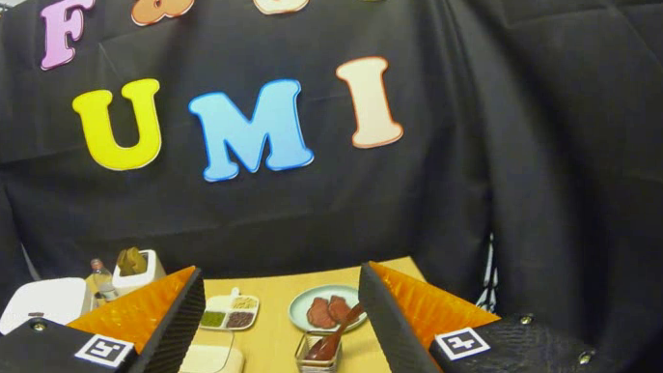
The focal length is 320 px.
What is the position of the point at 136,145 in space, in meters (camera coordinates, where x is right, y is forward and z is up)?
(-0.583, 0.793, 0.125)

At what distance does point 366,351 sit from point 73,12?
56.05 inches

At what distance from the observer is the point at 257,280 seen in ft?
2.861

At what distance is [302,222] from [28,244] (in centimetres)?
111.9

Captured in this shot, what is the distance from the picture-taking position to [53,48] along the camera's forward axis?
631 mm

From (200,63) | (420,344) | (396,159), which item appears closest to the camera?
(420,344)

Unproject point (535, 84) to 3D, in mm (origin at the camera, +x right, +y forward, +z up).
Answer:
(528, 613, 253)

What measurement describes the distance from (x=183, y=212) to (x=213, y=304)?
0.345 meters

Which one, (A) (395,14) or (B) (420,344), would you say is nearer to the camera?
(B) (420,344)

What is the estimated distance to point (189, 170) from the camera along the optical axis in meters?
0.861

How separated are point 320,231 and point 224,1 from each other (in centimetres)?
88.3

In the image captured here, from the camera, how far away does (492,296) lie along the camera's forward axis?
911mm

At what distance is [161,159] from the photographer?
83.2cm

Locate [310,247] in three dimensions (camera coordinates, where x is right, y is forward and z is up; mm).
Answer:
(-63, 986, -226)

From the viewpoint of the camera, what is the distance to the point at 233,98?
833 mm

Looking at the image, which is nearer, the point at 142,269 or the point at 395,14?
the point at 142,269

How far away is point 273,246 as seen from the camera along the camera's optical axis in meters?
0.966

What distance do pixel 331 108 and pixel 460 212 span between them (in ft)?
1.782

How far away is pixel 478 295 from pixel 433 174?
545mm

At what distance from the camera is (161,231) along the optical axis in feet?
2.902

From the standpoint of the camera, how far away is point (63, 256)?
82.5cm

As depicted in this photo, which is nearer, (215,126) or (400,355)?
(400,355)

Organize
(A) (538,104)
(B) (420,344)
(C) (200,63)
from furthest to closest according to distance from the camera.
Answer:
(C) (200,63), (A) (538,104), (B) (420,344)
